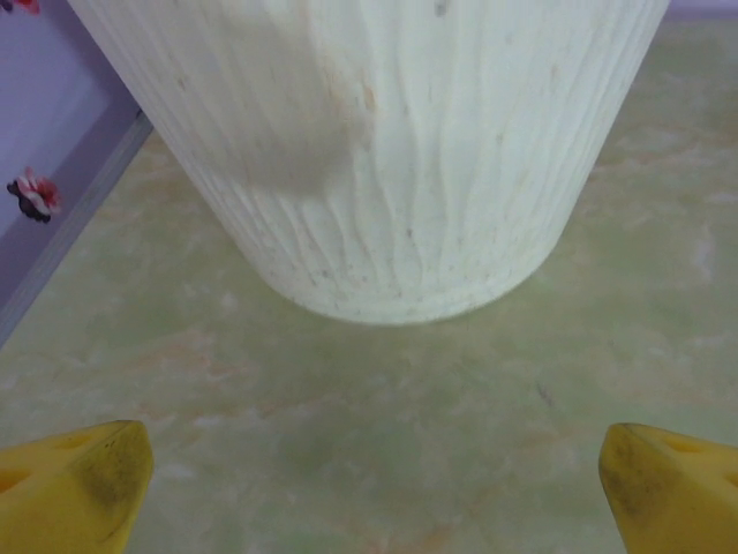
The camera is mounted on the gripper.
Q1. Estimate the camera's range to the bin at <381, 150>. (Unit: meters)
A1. About 0.142 m.

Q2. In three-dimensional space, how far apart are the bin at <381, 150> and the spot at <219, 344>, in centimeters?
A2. I'd say 15.9 cm.

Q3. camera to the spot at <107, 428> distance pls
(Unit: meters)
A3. I'd estimate 0.084 m.

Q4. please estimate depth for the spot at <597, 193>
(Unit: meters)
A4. The spot at <597, 193> sits about 0.280 m away.

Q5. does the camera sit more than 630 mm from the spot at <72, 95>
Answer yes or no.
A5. no

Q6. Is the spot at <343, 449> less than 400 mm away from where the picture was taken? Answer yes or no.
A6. yes

